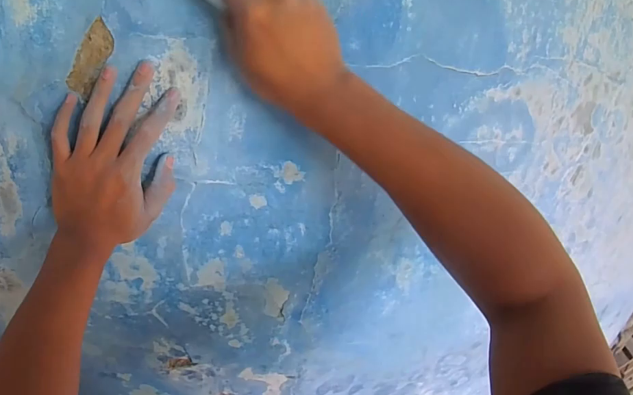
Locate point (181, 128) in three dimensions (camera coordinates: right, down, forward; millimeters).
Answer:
(-121, -63, 364)

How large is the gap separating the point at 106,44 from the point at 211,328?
0.359m

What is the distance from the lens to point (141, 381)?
54.1 cm

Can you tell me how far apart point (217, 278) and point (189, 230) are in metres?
0.072

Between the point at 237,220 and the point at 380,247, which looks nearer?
the point at 237,220

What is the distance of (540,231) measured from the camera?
11.36 inches

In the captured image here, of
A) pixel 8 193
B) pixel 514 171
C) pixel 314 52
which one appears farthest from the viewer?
pixel 514 171

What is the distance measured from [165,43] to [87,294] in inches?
9.29

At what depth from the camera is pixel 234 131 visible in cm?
37.9

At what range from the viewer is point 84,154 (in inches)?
12.93

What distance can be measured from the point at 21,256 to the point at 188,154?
0.242 meters

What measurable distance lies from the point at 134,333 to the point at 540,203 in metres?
0.570

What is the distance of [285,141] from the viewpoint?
15.55 inches

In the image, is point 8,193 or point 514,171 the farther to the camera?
point 514,171

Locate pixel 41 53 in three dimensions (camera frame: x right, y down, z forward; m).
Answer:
(-0.236, -0.128, 0.296)

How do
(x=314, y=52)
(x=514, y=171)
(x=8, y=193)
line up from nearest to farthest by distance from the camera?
1. (x=314, y=52)
2. (x=8, y=193)
3. (x=514, y=171)

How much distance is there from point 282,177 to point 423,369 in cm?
45.5

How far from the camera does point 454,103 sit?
418 millimetres

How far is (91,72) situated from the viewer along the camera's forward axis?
0.317 meters

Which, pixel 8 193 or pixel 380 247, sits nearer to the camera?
pixel 8 193

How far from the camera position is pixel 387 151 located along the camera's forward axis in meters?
0.311

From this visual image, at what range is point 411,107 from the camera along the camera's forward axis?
40.5cm

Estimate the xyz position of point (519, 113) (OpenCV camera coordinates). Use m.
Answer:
(0.245, -0.090, 0.448)
